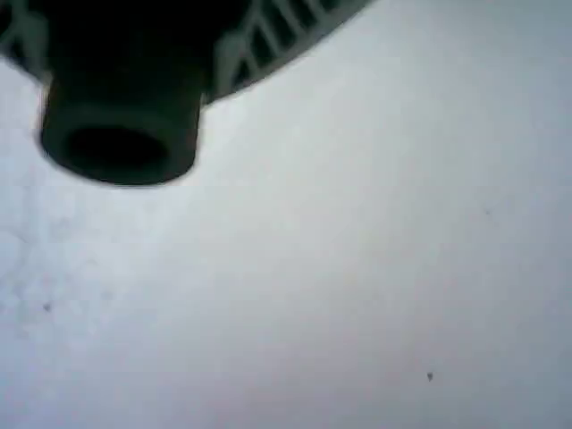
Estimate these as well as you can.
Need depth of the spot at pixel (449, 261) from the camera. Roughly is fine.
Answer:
Somewhere near 28 cm.
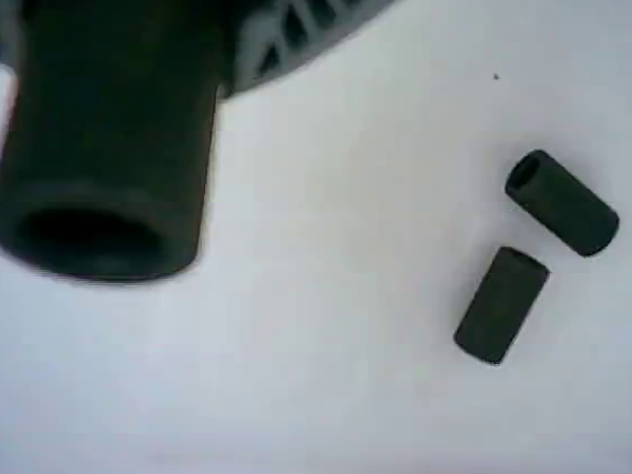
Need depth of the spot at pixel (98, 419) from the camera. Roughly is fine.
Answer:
Somewhere near 32 cm.
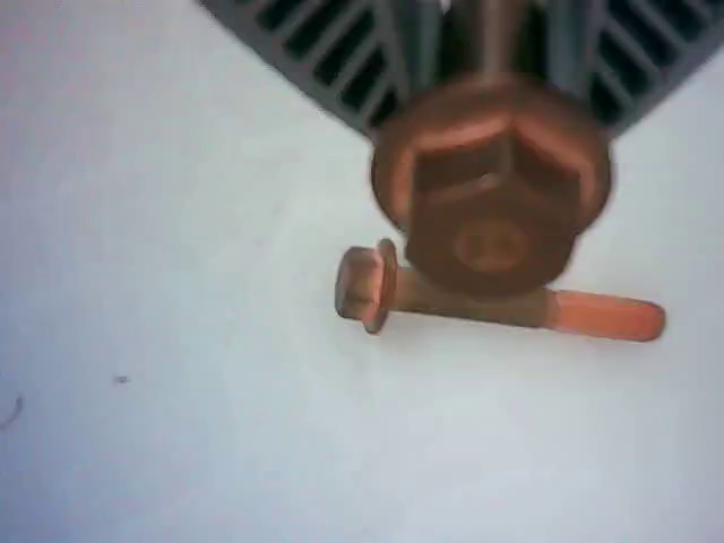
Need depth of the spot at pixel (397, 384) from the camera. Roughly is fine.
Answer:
Somewhere near 25 cm.
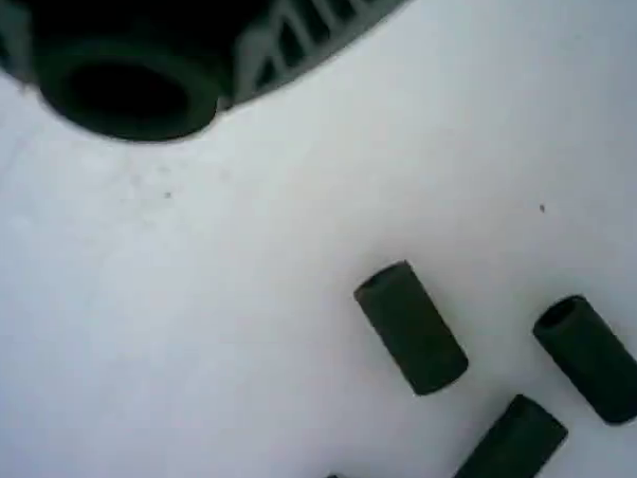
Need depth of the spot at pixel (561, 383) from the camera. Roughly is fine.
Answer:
Somewhere near 30 cm.
